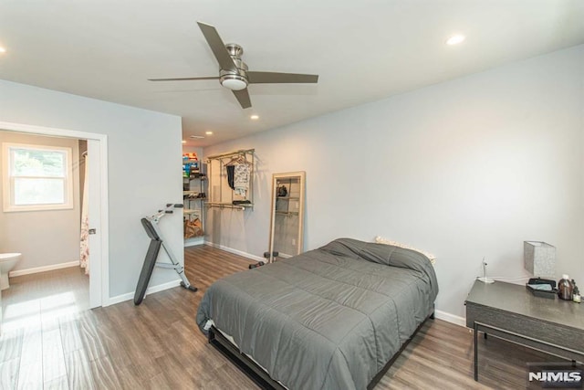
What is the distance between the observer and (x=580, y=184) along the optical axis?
215 centimetres

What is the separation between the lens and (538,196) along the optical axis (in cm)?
233

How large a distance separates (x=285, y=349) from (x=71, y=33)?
2.83 meters

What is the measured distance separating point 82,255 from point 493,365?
6132 millimetres

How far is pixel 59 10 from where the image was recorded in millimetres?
1650

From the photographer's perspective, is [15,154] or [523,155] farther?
[15,154]

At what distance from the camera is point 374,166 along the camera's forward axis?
11.4 ft

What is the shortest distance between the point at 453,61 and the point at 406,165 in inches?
47.9

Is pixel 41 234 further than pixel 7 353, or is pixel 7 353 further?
pixel 41 234

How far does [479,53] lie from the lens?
7.31 ft

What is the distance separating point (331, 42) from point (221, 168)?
4.72 meters

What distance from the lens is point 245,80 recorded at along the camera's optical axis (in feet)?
6.23

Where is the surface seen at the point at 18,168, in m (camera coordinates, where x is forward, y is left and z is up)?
(4.34, 4.83, 0.47)

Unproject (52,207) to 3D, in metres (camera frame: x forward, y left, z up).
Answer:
(4.62, 4.50, -0.24)

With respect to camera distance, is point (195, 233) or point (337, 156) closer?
point (337, 156)

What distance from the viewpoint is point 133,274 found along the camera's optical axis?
3.55m

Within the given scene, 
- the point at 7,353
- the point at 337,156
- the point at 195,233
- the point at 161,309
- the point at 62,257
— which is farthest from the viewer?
the point at 195,233

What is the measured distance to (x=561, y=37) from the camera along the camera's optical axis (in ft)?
6.66

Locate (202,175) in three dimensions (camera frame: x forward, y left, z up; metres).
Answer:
(6.56, 2.40, 0.51)

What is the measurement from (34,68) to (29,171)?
312 centimetres

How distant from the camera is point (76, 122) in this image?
3.09 meters

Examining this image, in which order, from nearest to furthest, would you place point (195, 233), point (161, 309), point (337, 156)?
point (161, 309)
point (337, 156)
point (195, 233)

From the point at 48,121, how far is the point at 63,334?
242 centimetres
